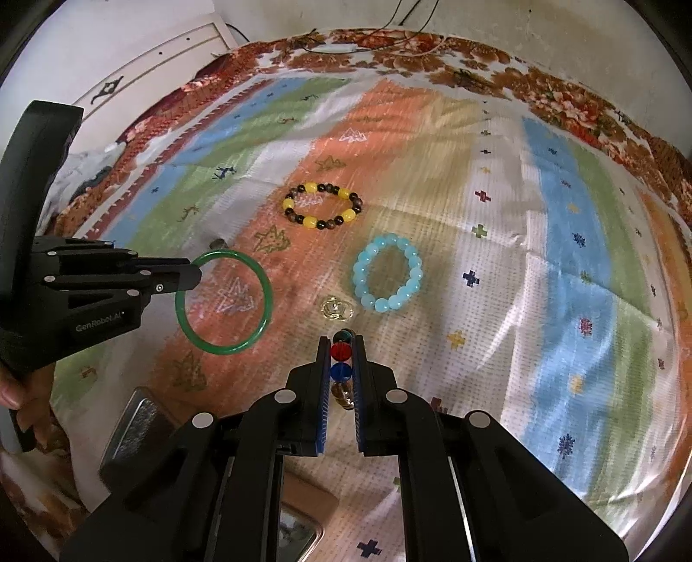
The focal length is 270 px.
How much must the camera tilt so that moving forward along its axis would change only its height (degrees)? 29°
